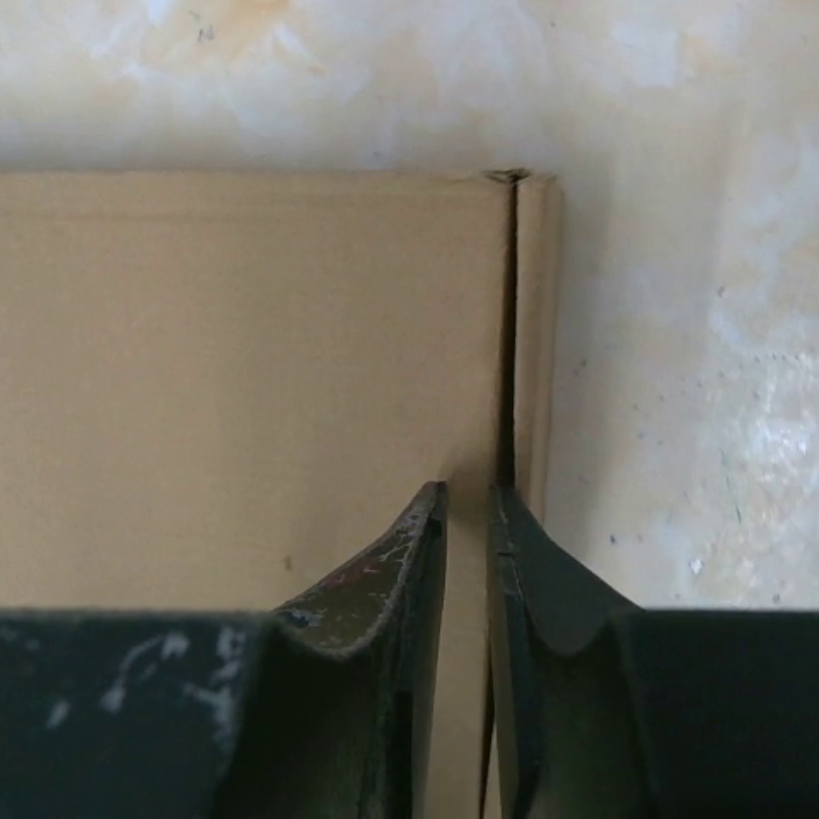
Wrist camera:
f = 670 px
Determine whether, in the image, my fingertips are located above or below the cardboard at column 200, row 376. Below.
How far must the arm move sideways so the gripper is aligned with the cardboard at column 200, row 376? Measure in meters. Left by 0.065 meters.
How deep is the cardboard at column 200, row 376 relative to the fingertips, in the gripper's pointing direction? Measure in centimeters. 3.4 centimeters.
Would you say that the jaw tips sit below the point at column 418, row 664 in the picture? No.
